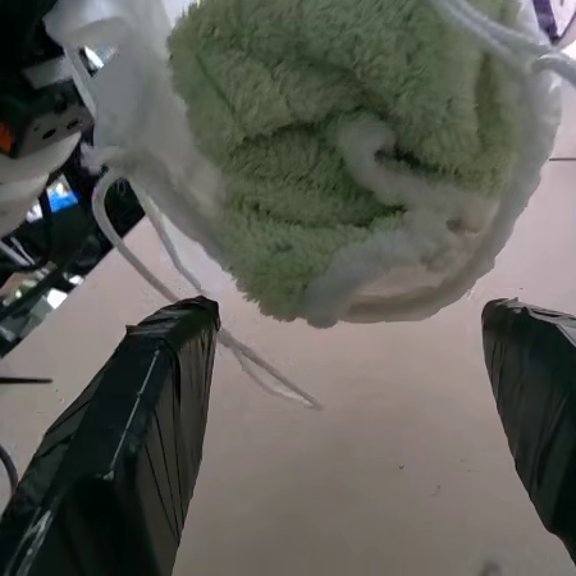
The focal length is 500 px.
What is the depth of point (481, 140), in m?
0.09
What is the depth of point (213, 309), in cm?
10.0
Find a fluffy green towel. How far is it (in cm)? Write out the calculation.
Pixel: (291, 51)
Endpoints: (221, 170), (456, 28)
Size in pixels = √((456 − 221)² + (170 − 28)²) = 275 px
Actual size ≈ 4.9 cm
Depth = focal length × actual size ÷ size in pixels = 500 × 4.9 ÷ 275 = 8.9 cm
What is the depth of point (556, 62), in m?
0.08
